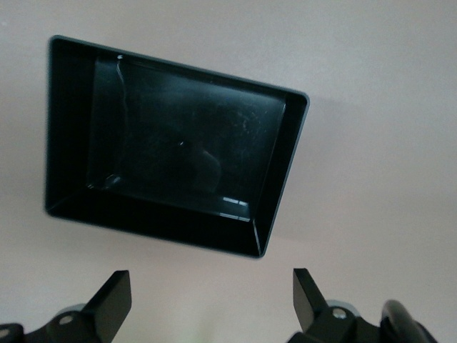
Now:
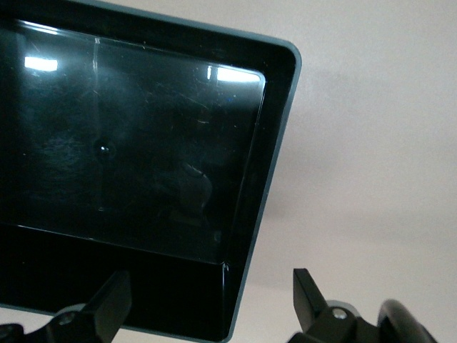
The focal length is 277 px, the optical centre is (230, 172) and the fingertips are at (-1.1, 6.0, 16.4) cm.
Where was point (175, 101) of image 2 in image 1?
[228, 114]
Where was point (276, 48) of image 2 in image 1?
[296, 95]
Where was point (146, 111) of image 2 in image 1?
[209, 120]
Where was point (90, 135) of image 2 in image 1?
[172, 134]
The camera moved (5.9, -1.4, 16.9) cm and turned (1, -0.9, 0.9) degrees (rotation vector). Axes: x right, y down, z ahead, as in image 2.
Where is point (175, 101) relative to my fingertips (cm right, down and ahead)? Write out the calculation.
Same point in image 1: (228, 114)
Lens distortion: small
Without the rotation = (228, 114) rotated by (-1, 0.9, -0.9) degrees = (231, 119)
Shift in x = 231 − 175 = 56 px
Pixels from centre = 231 − 230 = 1 px
Depth = (focal length × move right − pixels from centre × move ahead) / shift = (277 × 5.9 − 1 × 16.9) / 56 = (1634.3 − 16.9) / 56 = 1617.4 / 56 = 28.9 cm
Right of the camera = (x − centre x) × depth / focal length = (175 − 230) × 28.9 / 277 = -5.7 cm
Down from the camera = (y − centre y) × depth / focal length = (101 − 172) × 28.9 / 277 = -7.4 cm
From the fingertips = (right, down, depth) − fingertips = (-5.7, -7.4, 28.9) − (-1.1, 6.0, 16.4) = (-4.6, -13.4, 12.5) cm
If I closed now, would that point be between the fingertips? no
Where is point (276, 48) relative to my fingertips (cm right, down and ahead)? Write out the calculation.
Same point in image 1: (296, 95)
Lens distortion: small
Without the rotation = (296, 95) rotated by (-1, 0.9, -0.9) degrees = (299, 99)
Shift in y = 99 − 48 = 51 px
Pixels from centre = 99 − 172 = -73 px
Depth = (focal length × move down − pixels from centre × move ahead) / shift = (277 × (-1.4) − (-73) × 16.9) / 51 = (-387.8 − (-1233.7)) / 51 = 845.9 / 51 = 16.6 cm
Right of the camera = (x − centre x) × depth / focal length = (276 − 230) × 16.6 / 277 = 2.8 cm
Down from the camera = (y − centre y) × depth / focal length = (48 − 172) × 16.6 / 277 = -7.4 cm
From the fingertips = (right, down, depth) − fingertips = (2.8, -7.4, 16.6) − (-1.1, 6.0, 16.4) = (3.9, -13.4, 0.2) cm
If I closed now, would that point be between the fingertips? no
